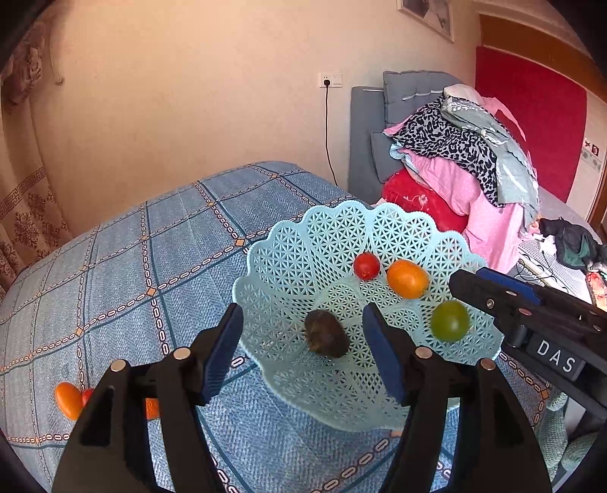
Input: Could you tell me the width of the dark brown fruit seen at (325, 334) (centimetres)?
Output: Around 3 cm
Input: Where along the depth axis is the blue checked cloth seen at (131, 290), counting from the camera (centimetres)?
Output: Around 23 cm
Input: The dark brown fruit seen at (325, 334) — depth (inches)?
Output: Around 6 in
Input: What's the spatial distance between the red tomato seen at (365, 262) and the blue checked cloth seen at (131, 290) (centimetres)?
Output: Around 28 cm
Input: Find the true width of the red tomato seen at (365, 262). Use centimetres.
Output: Around 3 cm
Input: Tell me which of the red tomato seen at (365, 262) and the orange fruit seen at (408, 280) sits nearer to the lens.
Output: The orange fruit
